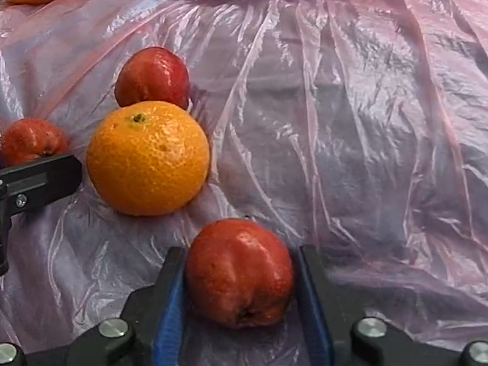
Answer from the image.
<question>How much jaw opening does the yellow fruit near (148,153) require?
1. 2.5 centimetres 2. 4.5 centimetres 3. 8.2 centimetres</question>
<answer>2. 4.5 centimetres</answer>
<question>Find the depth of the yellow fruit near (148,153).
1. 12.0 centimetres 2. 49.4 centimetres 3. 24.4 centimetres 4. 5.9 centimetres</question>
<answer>1. 12.0 centimetres</answer>
